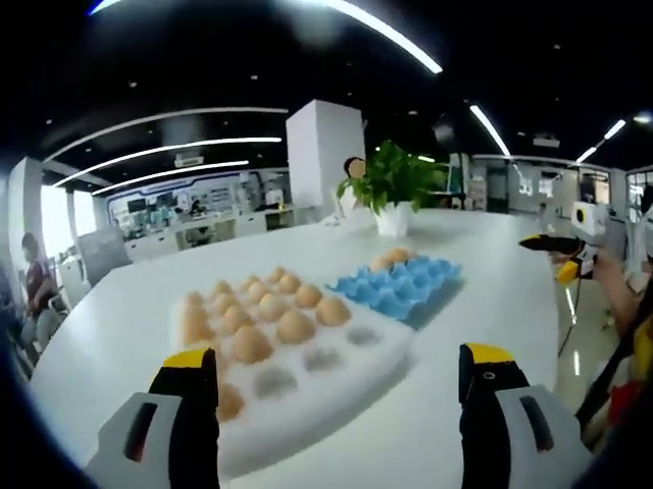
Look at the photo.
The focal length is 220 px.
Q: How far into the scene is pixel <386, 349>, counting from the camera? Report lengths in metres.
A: About 0.191 metres.
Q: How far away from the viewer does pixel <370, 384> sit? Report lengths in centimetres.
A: Somewhere near 17.2 centimetres.
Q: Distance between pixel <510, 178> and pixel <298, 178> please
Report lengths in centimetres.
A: About 586.7 centimetres.
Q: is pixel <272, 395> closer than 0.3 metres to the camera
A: yes
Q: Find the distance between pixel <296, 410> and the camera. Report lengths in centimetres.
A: Pixel <296, 410> sits about 13.0 centimetres away.
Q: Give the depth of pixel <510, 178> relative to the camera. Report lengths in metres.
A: Pixel <510, 178> sits about 4.469 metres away.
